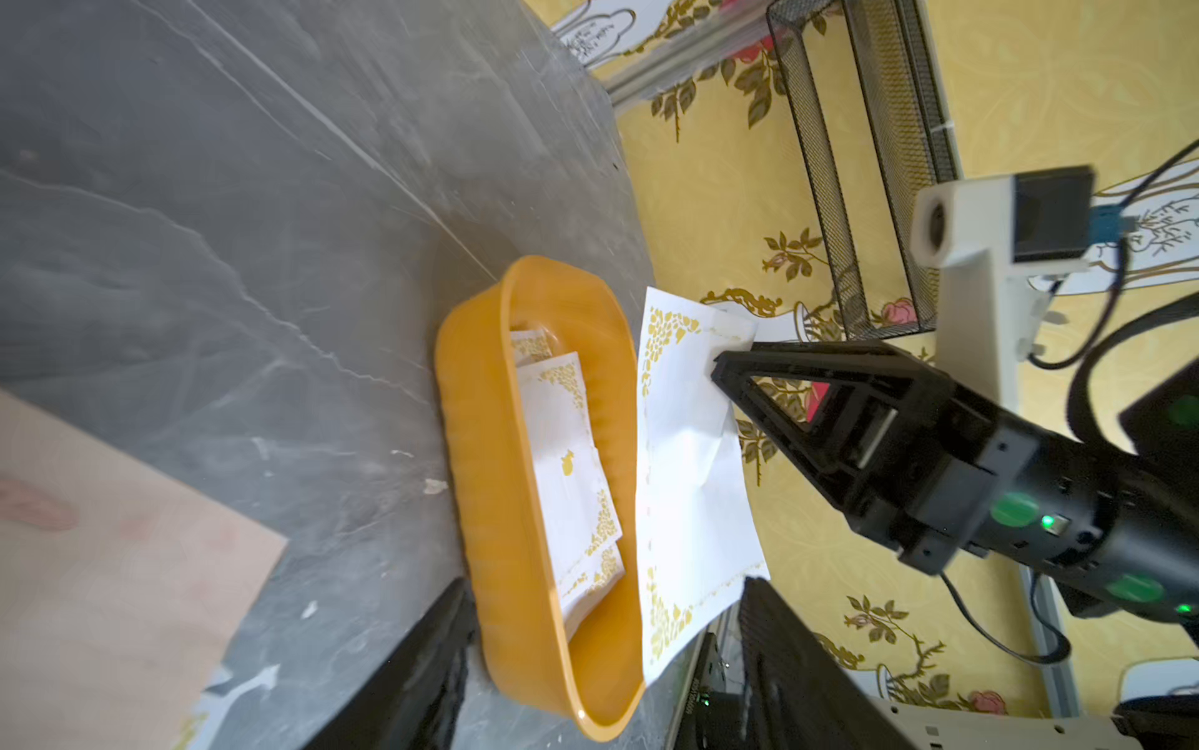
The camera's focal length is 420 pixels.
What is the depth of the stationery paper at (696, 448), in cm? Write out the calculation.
Real span: about 14.8 cm
Edge pixels: (689, 300), (705, 626)
Apparent span = sqrt((705 - 689)^2 + (626 - 300)^2) = 326 px
Depth = focal length * real span / apparent span = 420 * 14.8 / 326 = 19.1 cm
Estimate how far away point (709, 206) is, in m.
0.68
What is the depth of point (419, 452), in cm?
21.9
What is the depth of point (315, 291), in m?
0.19
